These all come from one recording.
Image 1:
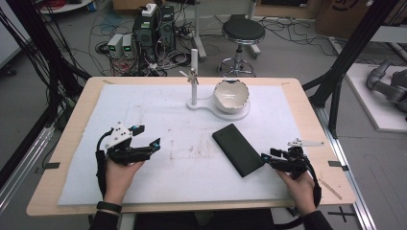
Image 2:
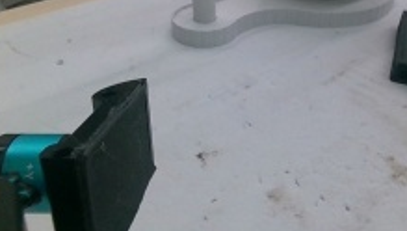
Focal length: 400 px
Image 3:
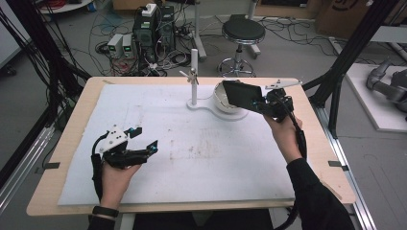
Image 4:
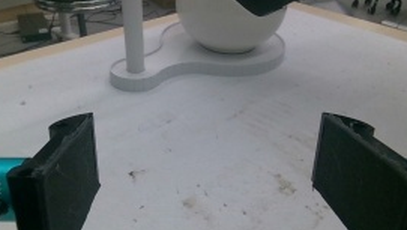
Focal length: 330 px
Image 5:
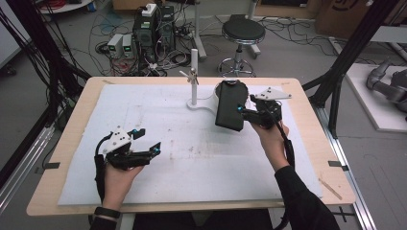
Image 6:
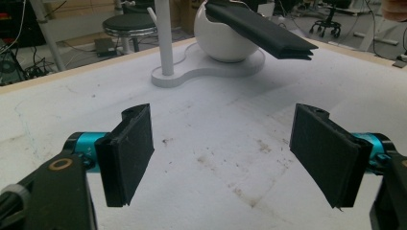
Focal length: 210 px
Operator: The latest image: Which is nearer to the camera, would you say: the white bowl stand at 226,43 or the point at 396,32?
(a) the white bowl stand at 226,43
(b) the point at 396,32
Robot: (a) the white bowl stand at 226,43
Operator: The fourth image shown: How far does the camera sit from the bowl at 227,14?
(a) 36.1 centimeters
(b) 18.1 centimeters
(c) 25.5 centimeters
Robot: (a) 36.1 centimeters
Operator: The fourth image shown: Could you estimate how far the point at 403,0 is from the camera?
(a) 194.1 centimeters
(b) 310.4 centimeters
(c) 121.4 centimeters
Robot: (b) 310.4 centimeters
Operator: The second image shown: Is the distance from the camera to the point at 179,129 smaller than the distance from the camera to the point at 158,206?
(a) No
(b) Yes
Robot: (a) No
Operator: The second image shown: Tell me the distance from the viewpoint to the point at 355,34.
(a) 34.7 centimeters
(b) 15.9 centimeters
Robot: (a) 34.7 centimeters
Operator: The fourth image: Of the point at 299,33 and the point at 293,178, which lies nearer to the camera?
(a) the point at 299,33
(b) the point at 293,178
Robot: (b) the point at 293,178
